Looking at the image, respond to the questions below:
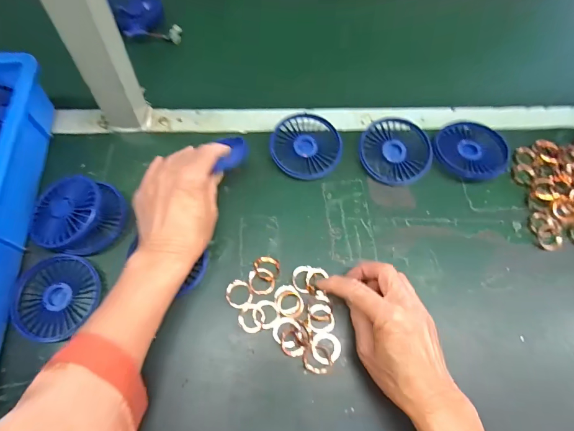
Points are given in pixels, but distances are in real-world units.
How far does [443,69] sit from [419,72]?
99 millimetres

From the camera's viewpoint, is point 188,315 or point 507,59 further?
point 507,59

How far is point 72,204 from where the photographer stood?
0.370m

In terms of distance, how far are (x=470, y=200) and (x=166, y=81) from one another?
0.499 metres

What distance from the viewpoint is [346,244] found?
40.8 centimetres

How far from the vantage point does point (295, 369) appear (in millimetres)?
349

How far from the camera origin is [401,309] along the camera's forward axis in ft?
1.047

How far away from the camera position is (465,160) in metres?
0.450

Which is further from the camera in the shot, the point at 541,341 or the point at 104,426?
the point at 541,341

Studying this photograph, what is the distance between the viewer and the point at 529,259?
41.4cm

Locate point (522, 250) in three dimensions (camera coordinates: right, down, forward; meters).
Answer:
(0.267, 0.040, 0.418)

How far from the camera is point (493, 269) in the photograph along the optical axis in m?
0.408

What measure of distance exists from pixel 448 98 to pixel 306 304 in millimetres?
1183

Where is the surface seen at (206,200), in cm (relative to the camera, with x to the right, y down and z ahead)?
(-7.9, -1.5, 33.8)

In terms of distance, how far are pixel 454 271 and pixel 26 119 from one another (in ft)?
1.643

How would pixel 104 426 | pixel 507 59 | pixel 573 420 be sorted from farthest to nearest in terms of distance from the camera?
pixel 507 59
pixel 573 420
pixel 104 426

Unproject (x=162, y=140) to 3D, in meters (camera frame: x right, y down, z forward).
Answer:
(-0.168, -0.101, 0.460)

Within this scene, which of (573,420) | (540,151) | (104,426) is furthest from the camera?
(540,151)

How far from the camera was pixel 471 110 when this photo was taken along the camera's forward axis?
1.654ft

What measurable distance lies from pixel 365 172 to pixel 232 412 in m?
0.306

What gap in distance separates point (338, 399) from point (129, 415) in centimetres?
19.2

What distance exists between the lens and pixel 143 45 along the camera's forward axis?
0.539 metres
